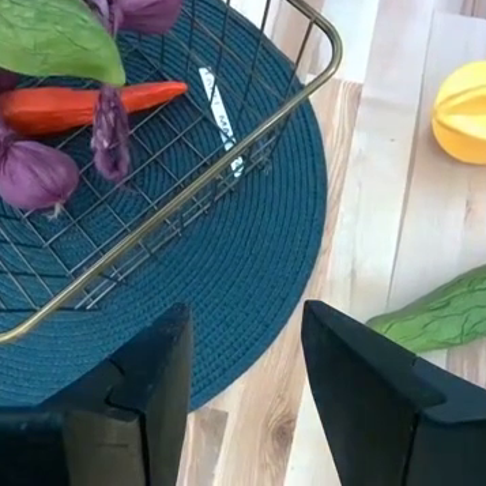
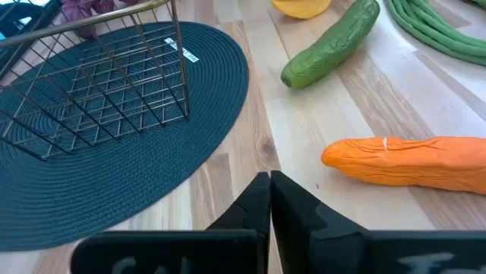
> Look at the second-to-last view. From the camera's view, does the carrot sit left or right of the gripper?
left
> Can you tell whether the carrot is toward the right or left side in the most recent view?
right
